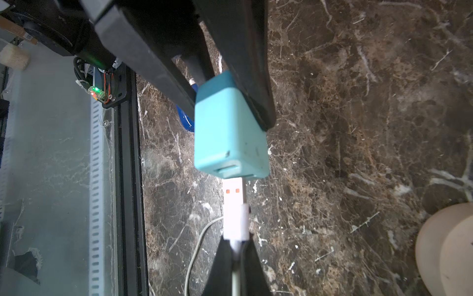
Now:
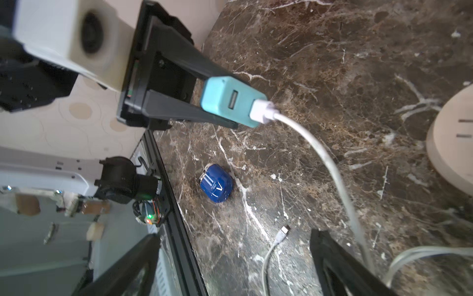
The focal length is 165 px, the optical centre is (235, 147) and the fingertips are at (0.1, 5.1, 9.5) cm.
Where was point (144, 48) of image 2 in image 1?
out of view
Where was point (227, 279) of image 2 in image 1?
[167, 204]
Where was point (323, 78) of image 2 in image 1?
[395, 71]
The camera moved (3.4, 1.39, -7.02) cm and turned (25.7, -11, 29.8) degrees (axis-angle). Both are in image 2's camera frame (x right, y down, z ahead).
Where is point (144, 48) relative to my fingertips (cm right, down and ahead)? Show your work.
In image 1: out of view, so can't triangulate
Depth ≈ 13.9 cm
Right of the camera ≈ -7.7 cm
Down from the camera ≈ -7.8 cm
Offset = (right, down, depth) - fingertips = (-7.7, -7.8, 13.9) - (0.1, 5.1, 9.5) = (-7.8, -12.9, 4.4) cm
Between the fingers? no
